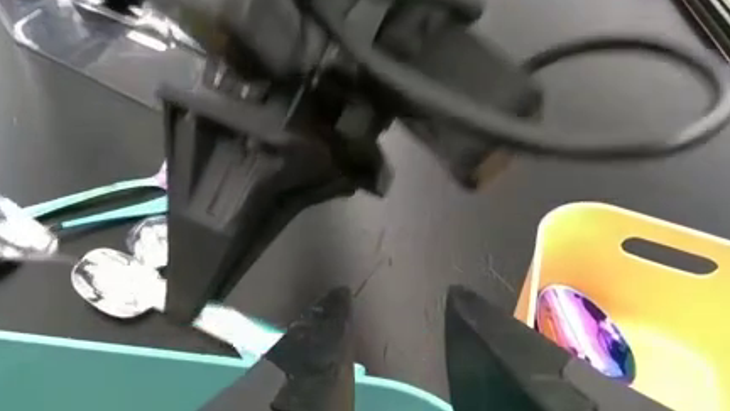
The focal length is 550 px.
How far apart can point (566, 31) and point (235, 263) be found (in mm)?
458

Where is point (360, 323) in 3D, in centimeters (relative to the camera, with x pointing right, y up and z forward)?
(-0.3, -6.8, 31.6)

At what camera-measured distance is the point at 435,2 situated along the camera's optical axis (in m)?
0.16

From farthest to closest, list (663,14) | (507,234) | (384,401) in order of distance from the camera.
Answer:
1. (663,14)
2. (507,234)
3. (384,401)

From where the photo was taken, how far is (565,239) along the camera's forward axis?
0.30m

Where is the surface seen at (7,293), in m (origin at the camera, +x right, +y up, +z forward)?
(-0.207, -0.051, 0.304)

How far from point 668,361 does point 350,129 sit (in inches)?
9.71

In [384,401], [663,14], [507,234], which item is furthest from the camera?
[663,14]

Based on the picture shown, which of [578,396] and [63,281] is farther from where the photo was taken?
[63,281]

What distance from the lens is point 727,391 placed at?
29.9cm

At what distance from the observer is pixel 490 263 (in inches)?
13.92

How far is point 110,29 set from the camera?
1.516ft

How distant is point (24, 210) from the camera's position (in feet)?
1.11

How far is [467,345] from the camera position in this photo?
0.291 ft

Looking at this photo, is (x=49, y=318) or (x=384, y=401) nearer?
(x=384, y=401)

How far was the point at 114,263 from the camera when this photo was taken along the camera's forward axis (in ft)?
1.05

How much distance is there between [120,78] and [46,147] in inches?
3.34

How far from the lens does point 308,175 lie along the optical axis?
0.646ft

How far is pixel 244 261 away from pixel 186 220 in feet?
0.09

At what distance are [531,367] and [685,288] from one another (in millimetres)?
284

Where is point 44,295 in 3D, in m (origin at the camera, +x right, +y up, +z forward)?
(-0.186, -0.052, 0.306)

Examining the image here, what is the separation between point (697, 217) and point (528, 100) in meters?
0.29

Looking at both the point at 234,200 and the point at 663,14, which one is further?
the point at 663,14
